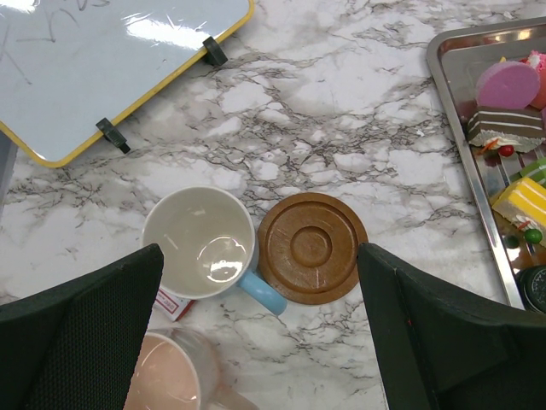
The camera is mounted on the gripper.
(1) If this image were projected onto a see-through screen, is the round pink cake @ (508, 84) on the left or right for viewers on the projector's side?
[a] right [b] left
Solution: a
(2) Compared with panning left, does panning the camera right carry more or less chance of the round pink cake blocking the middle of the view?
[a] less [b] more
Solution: b
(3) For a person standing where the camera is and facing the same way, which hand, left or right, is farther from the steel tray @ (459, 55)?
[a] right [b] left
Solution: b
